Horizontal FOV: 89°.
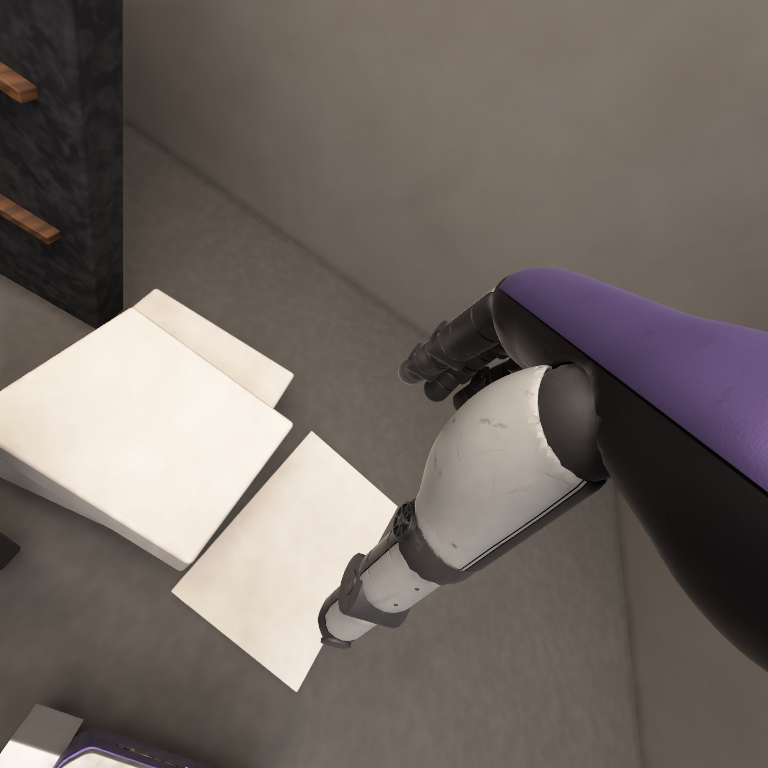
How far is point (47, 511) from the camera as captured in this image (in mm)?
989

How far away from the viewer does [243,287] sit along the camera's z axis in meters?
1.628

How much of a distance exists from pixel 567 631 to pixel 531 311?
1.983 metres

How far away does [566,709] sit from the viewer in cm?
147.4

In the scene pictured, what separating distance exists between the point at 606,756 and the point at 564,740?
22.4 centimetres

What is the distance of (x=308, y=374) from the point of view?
1.590 m

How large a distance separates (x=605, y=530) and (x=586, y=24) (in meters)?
2.167

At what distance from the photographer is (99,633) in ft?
3.064

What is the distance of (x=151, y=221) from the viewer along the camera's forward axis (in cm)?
155.0

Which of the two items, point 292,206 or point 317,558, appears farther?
point 292,206

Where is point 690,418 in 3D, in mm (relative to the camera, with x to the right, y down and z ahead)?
(67, 8, 84)

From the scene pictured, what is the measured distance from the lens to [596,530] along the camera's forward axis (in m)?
2.056

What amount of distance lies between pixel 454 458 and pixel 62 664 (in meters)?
1.228

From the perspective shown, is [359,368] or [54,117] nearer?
[54,117]

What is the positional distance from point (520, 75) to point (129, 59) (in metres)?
1.501

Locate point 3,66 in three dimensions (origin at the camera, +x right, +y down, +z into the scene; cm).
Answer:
(-67.6, -56.4, 68.5)

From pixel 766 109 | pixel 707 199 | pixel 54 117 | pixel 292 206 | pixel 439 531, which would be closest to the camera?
pixel 439 531

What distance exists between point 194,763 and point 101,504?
60.5 centimetres

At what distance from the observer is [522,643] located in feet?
4.956

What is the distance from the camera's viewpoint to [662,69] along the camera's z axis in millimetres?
1110

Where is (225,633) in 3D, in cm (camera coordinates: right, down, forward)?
(-43.2, 68.0, 105.0)

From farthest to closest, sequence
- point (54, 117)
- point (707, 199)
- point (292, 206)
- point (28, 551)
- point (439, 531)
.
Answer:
1. point (292, 206)
2. point (707, 199)
3. point (28, 551)
4. point (54, 117)
5. point (439, 531)

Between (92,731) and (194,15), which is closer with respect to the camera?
(92,731)
